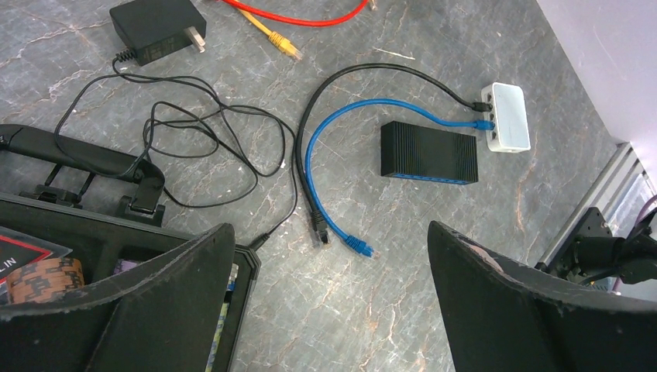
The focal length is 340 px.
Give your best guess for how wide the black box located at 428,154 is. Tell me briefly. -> The black box located at 428,154: about 6.9 cm.
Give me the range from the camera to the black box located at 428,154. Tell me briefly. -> It's about 42.9 cm away.
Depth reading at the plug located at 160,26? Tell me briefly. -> The depth is 31.1 cm.
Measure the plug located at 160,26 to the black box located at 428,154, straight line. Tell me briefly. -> That's roughly 32.5 cm.
